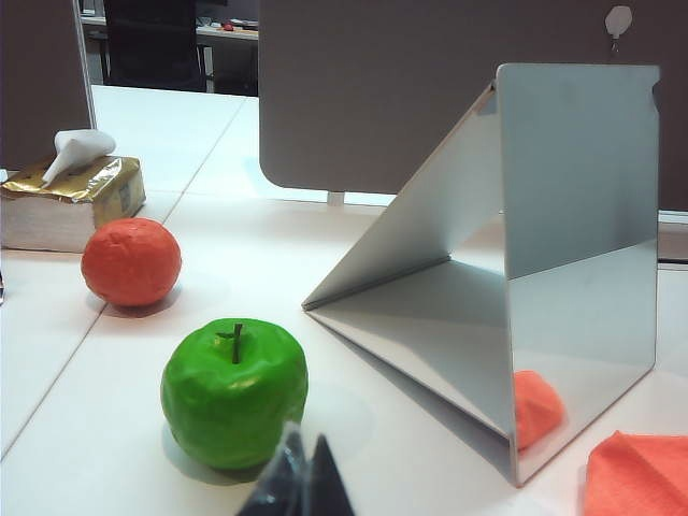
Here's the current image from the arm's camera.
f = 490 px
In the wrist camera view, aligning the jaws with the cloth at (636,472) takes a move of 169 mm to the right and 161 mm down.
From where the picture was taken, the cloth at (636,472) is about 277 mm away.
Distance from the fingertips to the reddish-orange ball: 320 mm.
